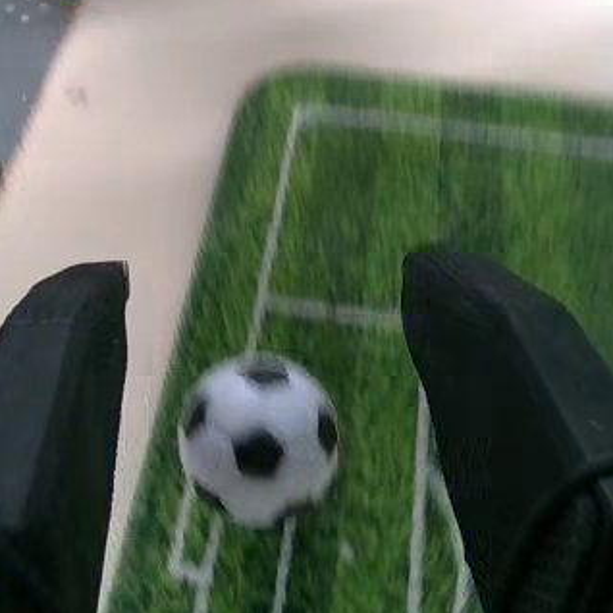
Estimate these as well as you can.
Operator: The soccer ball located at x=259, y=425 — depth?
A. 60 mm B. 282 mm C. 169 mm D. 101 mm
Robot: D. 101 mm
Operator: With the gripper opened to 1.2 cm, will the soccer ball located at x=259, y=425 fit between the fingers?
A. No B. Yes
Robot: A. No
